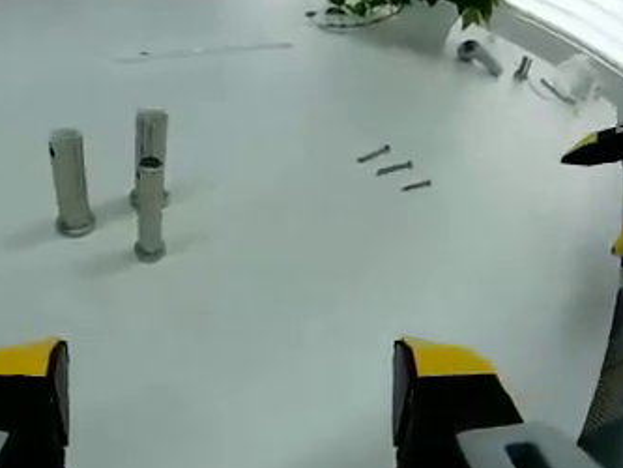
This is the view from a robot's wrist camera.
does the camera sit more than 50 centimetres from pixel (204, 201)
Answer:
No.
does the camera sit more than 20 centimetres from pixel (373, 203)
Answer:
Yes.
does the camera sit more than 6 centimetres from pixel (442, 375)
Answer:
Yes.
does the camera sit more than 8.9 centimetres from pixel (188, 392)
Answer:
Yes.
